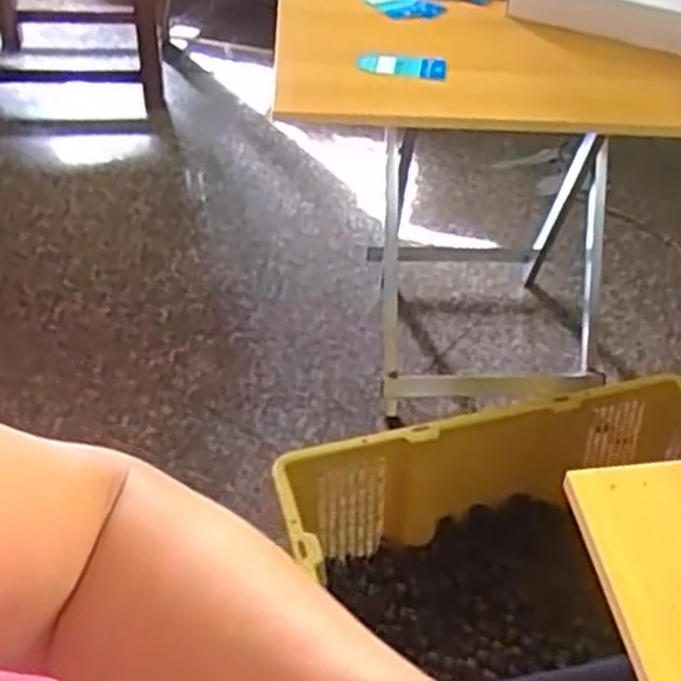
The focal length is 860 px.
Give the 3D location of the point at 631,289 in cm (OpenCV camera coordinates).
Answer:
(50.8, -8.8, 145.4)

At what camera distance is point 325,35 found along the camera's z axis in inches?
39.10

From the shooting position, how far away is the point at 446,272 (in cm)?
146.4

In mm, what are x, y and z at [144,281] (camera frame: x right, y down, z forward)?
(-312, -98, 1434)

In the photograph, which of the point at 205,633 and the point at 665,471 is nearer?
the point at 205,633

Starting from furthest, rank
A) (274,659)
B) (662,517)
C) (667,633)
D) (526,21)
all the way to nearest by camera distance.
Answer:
(526,21)
(662,517)
(667,633)
(274,659)

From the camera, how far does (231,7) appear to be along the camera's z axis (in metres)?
2.34

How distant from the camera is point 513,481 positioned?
0.96 m

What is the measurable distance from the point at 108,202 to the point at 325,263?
0.44 metres

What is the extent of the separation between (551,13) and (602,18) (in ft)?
0.21

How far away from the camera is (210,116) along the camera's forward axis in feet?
6.30

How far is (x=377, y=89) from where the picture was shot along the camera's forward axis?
83.5cm

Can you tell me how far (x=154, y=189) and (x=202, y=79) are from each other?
1.527 ft

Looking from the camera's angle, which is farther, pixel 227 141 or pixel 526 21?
pixel 227 141

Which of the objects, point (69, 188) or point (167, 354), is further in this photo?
point (69, 188)

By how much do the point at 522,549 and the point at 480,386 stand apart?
324 mm

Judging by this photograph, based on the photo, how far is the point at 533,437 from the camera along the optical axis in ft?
3.08

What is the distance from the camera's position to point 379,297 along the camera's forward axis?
1420 millimetres

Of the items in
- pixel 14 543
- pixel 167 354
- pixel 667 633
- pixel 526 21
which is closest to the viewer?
pixel 14 543

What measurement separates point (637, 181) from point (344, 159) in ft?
2.07

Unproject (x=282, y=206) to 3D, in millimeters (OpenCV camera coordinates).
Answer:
(-107, -253, 1630)

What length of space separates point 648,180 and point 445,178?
1.344 ft

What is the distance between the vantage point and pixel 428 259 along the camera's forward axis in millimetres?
1458
